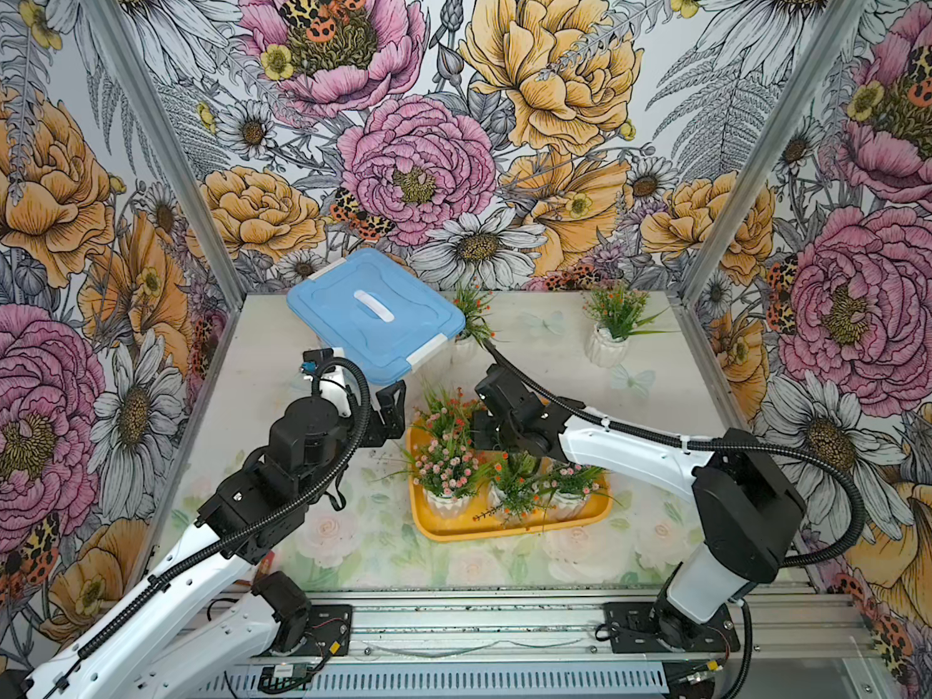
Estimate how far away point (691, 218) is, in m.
1.107
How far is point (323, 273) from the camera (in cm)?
103.4
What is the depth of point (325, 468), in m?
0.522
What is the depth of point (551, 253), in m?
1.191
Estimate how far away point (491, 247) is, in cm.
118.2
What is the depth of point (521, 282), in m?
1.270
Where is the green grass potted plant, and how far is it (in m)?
(616, 308), 1.048 m
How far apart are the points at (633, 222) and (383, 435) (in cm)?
83.1
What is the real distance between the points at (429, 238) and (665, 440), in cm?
78.4
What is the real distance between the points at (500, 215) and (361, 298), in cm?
38.6
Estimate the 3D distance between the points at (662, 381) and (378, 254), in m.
0.703
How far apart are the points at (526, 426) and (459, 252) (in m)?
0.641
